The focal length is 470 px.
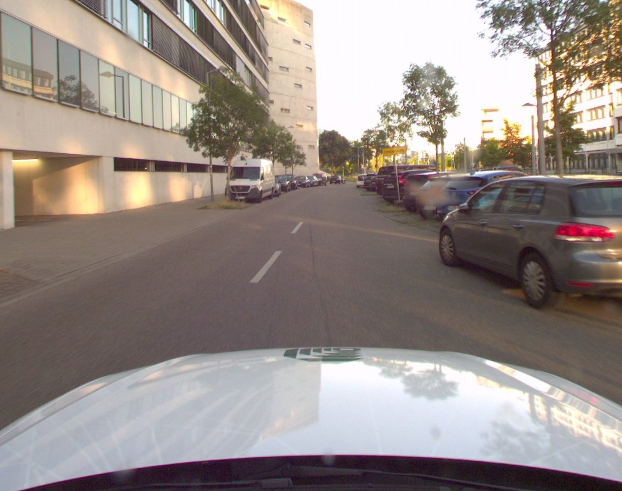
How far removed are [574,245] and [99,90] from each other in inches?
726

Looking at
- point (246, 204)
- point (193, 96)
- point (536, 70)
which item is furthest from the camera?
point (193, 96)

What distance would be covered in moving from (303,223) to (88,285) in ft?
29.4

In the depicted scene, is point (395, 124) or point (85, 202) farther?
point (395, 124)

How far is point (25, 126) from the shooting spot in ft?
46.3

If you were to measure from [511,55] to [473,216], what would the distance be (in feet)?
22.3

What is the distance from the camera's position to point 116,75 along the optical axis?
64.5 feet

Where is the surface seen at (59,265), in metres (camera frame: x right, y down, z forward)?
(-4.40, 0.30, 8.45)

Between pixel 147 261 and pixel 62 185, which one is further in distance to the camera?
pixel 62 185

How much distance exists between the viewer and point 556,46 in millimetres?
9802

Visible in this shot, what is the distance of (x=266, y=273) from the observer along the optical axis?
297 inches

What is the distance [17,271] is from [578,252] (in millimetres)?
7985

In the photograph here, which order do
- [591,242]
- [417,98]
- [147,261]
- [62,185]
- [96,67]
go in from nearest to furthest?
[591,242] → [147,261] → [96,67] → [62,185] → [417,98]

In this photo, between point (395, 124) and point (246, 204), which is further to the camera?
point (395, 124)

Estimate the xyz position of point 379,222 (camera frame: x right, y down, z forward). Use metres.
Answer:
(2.21, -0.75, 15.19)

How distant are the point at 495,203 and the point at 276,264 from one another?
3.77m

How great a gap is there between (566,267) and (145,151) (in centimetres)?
2176

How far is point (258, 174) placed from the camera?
27.6 metres

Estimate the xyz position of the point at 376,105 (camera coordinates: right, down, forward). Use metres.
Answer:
(5.00, -10.60, 34.95)

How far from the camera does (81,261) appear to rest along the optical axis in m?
8.77

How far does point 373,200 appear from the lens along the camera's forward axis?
90.2ft

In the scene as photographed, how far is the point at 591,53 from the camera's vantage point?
30.2 feet

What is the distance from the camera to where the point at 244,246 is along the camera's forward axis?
1039 cm
